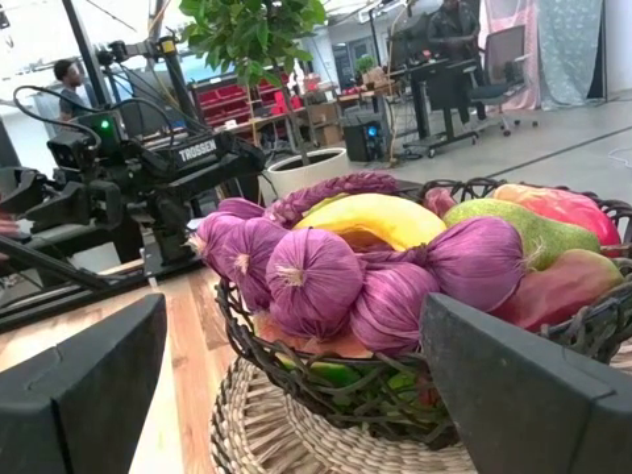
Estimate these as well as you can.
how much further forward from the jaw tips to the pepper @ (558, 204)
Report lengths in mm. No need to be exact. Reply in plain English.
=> Counting only the direction the gripper points, the pepper @ (558, 204) is ahead of the jaw tips by 200 mm.
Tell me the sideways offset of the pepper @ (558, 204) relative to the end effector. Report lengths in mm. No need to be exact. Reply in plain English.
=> Relative to the jaws, the side-to-side position of the pepper @ (558, 204) is 210 mm to the right.
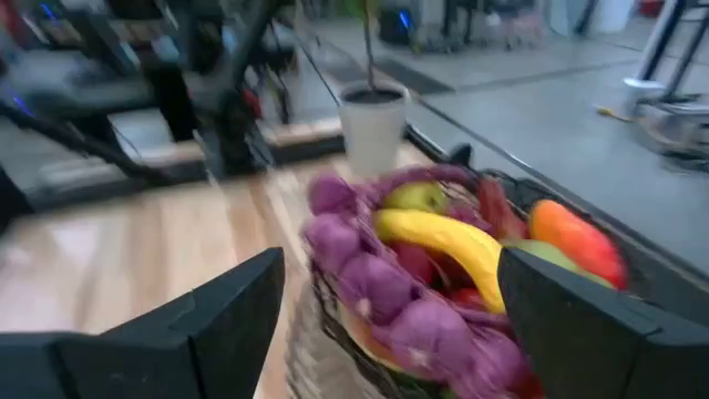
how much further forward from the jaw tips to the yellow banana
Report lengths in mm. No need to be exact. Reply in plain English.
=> Counting only the direction the gripper points, the yellow banana is ahead of the jaw tips by 198 mm.
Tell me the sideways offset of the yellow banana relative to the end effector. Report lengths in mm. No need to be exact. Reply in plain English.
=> Relative to the jaws, the side-to-side position of the yellow banana is 57 mm to the right.
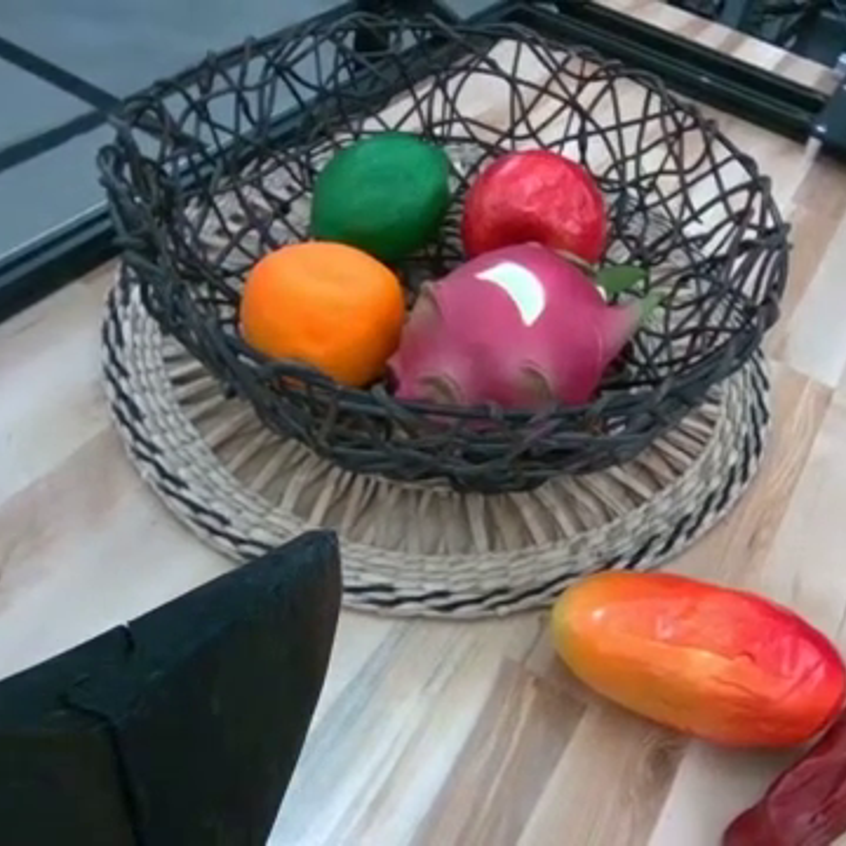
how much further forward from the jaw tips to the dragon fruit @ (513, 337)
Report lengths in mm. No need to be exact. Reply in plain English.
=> Counting only the direction the gripper points, the dragon fruit @ (513, 337) is ahead of the jaw tips by 210 mm.
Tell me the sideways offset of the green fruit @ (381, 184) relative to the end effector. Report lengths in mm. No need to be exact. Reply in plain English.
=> Relative to the jaws, the side-to-side position of the green fruit @ (381, 184) is 96 mm to the left.
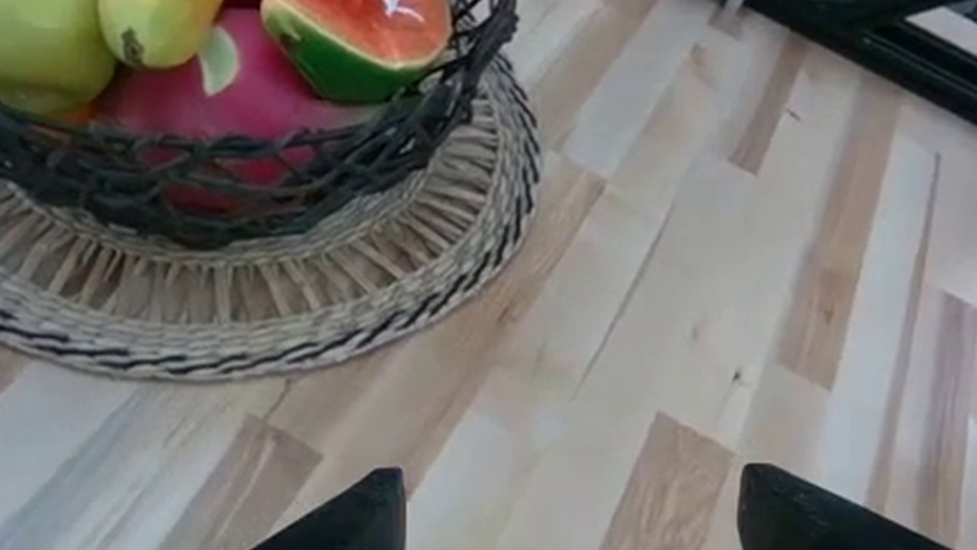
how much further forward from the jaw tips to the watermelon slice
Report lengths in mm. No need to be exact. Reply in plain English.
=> Counting only the direction the gripper points, the watermelon slice is ahead of the jaw tips by 251 mm.
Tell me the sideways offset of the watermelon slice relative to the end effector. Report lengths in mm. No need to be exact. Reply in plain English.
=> Relative to the jaws, the side-to-side position of the watermelon slice is 74 mm to the left.
